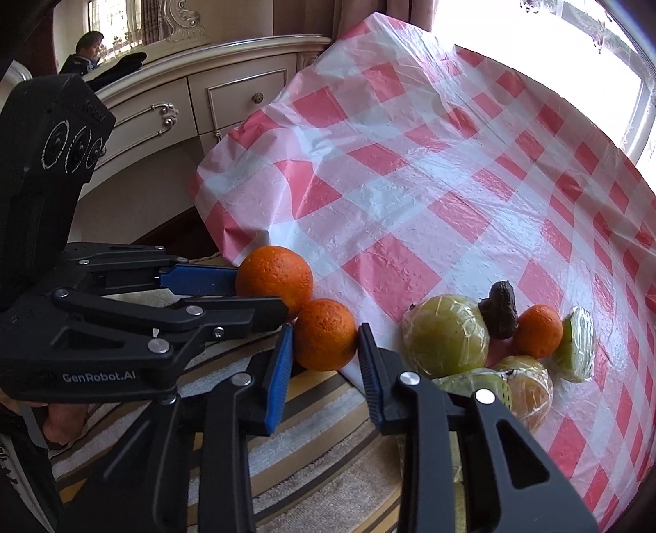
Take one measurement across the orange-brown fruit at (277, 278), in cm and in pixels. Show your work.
Real size ≈ 4.2 cm
Edges: (242, 263), (311, 294)
Size in the image = √((311 - 242)² + (294 - 263)²) = 76 px
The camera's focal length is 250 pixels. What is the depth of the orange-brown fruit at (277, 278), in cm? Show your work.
Depth = focal length · real size / size in the image = 250 · 4.2 / 76 = 13.8 cm
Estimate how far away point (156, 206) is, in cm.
79.3
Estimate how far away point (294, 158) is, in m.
0.220
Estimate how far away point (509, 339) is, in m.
0.150
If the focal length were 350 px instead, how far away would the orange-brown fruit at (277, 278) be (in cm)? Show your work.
Depth = focal length · real size / size in the image = 350 · 4.2 / 76 = 19.3 cm
